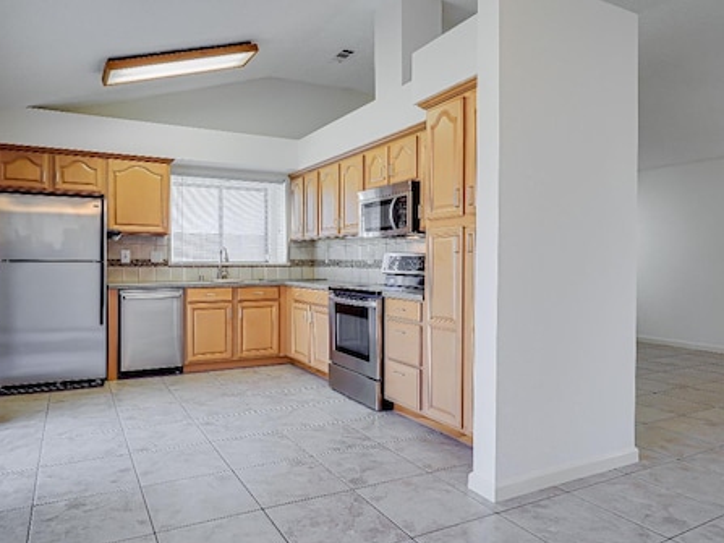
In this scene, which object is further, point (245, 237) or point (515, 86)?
point (245, 237)

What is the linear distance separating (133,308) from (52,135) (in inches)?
68.9

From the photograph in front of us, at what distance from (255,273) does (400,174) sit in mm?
2440

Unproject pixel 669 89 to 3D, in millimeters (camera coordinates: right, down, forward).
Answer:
(3237, -1933, 5738)

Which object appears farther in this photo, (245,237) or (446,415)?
(245,237)

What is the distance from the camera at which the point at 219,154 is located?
5.30m

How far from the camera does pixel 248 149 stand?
18.0 feet

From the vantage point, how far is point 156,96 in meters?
5.19

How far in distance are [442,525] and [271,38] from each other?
3.69 meters

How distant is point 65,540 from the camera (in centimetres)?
202

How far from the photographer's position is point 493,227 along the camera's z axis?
2562 millimetres

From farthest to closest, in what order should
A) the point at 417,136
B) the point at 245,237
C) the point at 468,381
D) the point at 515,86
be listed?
the point at 245,237 → the point at 417,136 → the point at 468,381 → the point at 515,86

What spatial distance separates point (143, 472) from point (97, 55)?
9.00 ft

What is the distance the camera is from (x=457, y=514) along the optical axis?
240 centimetres

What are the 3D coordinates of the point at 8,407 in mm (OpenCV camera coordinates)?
(-2739, 1057, 3753)

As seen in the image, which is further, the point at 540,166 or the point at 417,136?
the point at 417,136

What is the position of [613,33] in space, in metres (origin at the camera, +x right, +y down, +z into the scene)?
(1.37, -1.32, 2.94)

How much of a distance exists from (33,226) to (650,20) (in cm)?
554

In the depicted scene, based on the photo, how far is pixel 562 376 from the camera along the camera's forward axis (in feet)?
9.23

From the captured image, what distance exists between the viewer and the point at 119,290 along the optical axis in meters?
4.62

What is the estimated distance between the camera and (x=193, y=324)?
496 cm

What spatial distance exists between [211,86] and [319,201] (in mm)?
1747

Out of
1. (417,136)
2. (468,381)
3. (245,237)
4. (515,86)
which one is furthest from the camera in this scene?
(245,237)
